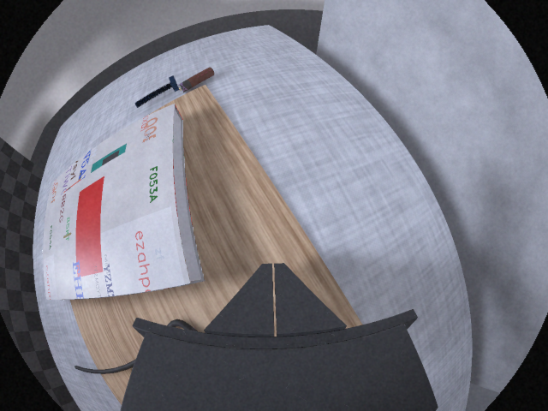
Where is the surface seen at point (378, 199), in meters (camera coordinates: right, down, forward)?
(0.092, -0.006, 0.142)

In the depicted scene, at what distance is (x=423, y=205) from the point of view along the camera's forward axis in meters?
0.140

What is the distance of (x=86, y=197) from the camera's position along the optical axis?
11.3 cm

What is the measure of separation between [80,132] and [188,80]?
26.8cm

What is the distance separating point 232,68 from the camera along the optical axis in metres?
0.208

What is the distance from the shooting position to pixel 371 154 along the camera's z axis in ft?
0.516

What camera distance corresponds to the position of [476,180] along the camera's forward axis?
164mm

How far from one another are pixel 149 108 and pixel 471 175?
1.664ft

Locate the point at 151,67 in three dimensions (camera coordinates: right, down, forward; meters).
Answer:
(-0.248, -0.281, 0.236)

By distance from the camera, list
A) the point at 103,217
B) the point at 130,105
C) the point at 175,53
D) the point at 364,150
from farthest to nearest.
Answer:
the point at 175,53 → the point at 130,105 → the point at 364,150 → the point at 103,217

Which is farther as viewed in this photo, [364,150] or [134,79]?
[134,79]

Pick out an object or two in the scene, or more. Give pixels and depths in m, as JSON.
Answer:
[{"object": "battery", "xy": [196, 80], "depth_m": 0.183}, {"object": "bolt", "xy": [157, 92], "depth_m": 0.178}, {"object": "book", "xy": [122, 216], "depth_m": 0.108}]

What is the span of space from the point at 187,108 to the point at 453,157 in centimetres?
41.5

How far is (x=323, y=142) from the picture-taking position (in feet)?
0.526

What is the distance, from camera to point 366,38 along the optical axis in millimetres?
240

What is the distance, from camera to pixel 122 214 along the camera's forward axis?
108mm

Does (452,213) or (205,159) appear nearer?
(205,159)

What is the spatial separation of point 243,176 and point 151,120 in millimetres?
116
